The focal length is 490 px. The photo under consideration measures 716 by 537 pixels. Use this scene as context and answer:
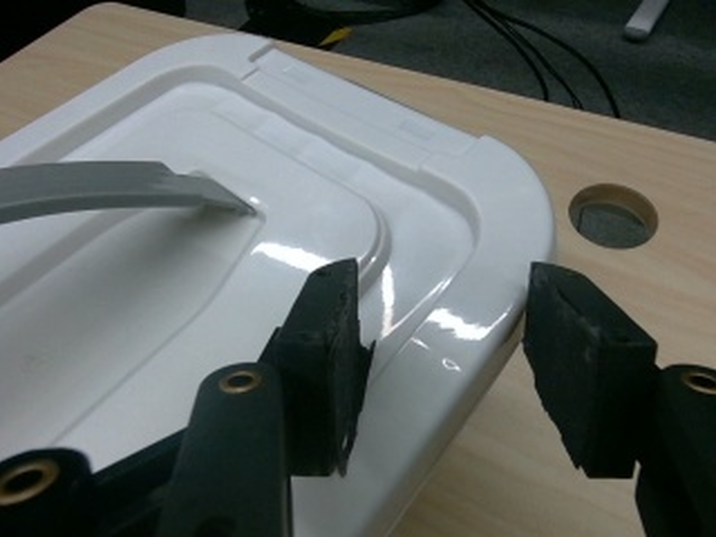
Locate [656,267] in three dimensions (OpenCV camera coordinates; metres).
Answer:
(0.162, -0.001, 0.250)

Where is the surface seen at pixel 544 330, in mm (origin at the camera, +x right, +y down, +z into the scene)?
(36, 12, 90)

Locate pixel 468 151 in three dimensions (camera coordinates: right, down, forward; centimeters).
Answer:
(3.9, -4.1, 16.7)

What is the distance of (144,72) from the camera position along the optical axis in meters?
0.216

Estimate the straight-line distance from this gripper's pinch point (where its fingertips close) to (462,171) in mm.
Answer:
68

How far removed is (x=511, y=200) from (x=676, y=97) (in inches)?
53.73

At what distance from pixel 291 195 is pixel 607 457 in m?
0.134

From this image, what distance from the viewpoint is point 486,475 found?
0.209m

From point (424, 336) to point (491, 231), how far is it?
0.045m

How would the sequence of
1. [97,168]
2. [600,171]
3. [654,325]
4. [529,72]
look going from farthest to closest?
[529,72], [600,171], [654,325], [97,168]

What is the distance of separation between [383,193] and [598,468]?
0.389 feet

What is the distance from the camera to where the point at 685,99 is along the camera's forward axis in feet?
3.851

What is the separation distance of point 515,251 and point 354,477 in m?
0.070

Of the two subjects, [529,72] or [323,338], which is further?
[529,72]

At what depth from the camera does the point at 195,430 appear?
0.198 ft

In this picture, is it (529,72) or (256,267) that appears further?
(529,72)

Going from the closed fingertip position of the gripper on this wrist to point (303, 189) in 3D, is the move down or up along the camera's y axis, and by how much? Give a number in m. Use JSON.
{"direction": "up", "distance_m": 0.037}

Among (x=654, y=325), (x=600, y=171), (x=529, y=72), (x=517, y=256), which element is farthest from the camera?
(x=529, y=72)

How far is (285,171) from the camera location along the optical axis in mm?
184

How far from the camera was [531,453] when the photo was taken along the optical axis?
8.27 inches

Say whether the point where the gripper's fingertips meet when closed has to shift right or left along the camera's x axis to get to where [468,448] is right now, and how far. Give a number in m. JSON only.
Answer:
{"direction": "right", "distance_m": 0.031}

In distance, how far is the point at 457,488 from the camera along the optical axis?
0.681ft

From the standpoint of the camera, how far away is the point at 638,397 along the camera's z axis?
0.070 meters

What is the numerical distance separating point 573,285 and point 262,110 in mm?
157

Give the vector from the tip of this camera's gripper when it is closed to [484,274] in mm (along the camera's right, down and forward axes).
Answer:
(13, -7, 10)

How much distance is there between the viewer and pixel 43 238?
0.594 feet
